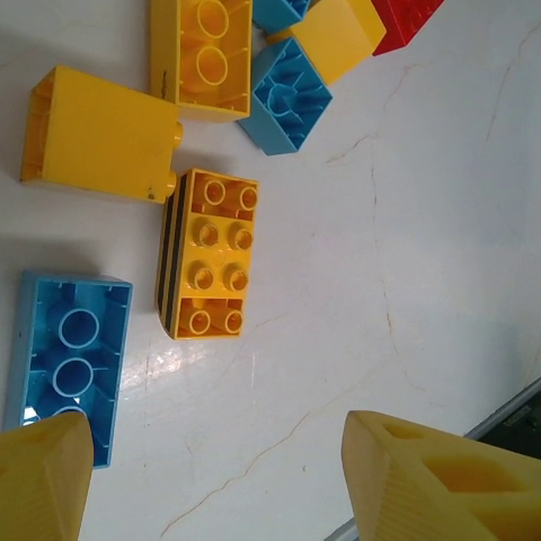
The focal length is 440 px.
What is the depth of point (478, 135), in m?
0.30
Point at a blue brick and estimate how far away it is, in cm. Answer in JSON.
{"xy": [68, 361], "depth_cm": 14.0}
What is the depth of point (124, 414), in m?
0.18
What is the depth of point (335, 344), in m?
0.24
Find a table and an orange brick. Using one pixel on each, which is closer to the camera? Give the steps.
Table: at (411, 282), depth ≈ 27.8 cm
Orange brick: at (209, 254), depth ≈ 16.8 cm
Compare the depths: 16.8 < 27.8
Closer: orange brick
